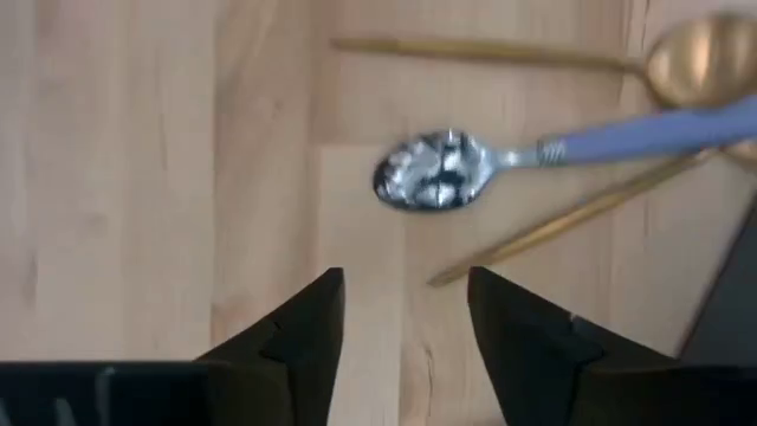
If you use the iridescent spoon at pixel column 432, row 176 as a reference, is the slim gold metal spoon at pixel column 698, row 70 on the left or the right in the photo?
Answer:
right
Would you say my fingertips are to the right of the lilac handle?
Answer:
no
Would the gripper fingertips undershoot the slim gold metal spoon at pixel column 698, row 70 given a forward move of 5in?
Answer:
no
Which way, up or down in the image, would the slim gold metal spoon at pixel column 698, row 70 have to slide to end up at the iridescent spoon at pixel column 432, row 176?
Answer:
down
